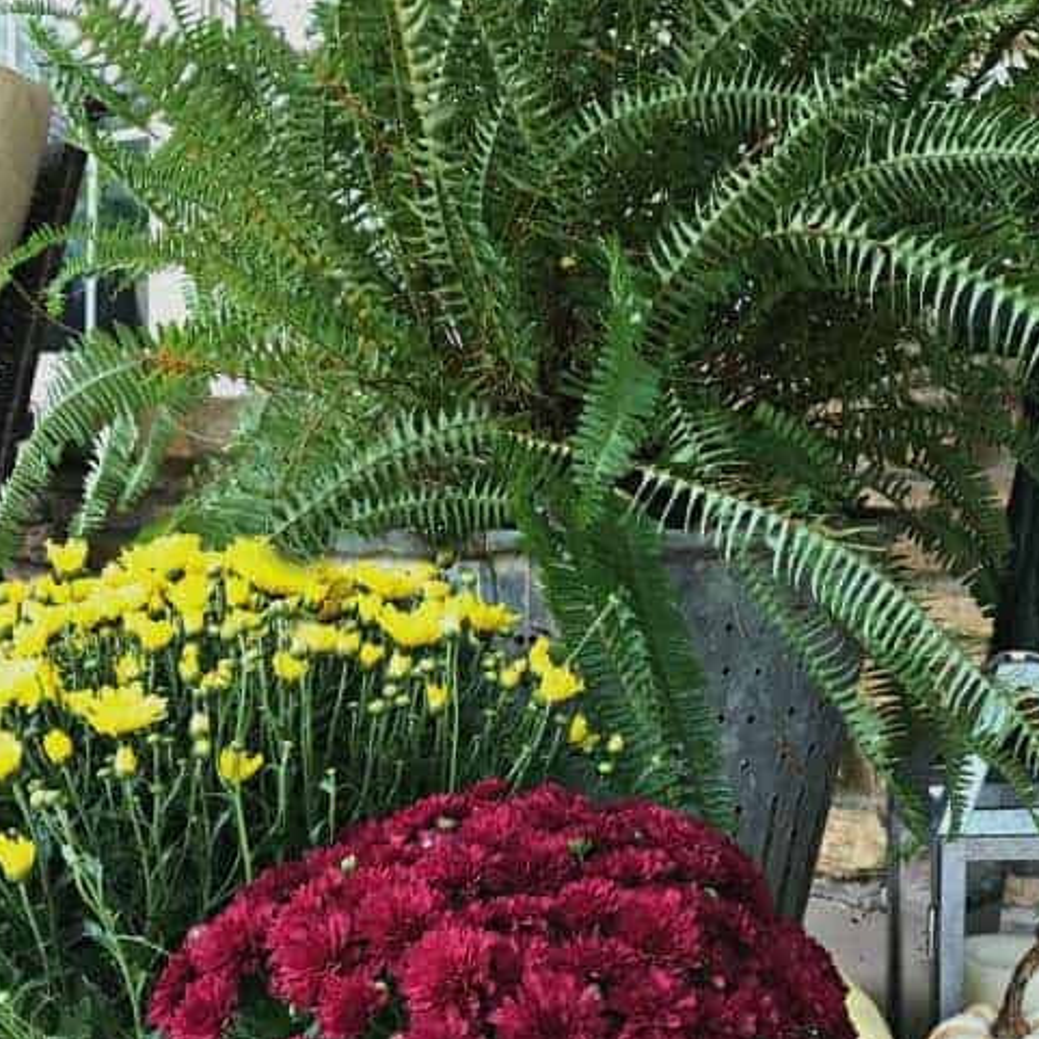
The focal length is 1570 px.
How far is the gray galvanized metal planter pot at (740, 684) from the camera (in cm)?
104.2
